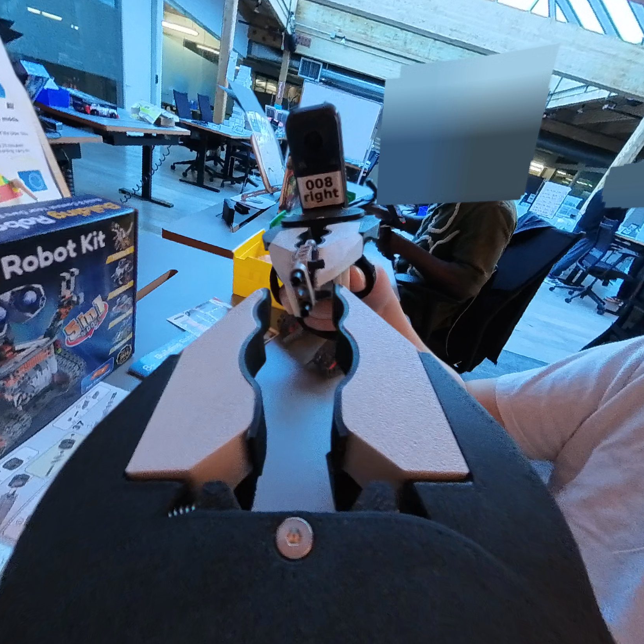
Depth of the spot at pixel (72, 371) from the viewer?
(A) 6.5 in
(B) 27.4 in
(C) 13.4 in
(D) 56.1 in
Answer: (C)
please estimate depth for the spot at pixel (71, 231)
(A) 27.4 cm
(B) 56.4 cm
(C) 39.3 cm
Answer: (A)
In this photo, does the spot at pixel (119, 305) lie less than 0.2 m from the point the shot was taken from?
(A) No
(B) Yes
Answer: (A)
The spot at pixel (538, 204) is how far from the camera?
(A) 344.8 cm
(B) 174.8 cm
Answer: (A)
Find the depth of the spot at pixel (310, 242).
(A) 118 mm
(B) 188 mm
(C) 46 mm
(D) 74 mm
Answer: (B)
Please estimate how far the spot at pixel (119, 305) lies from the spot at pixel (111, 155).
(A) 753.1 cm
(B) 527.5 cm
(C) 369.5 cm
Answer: (B)
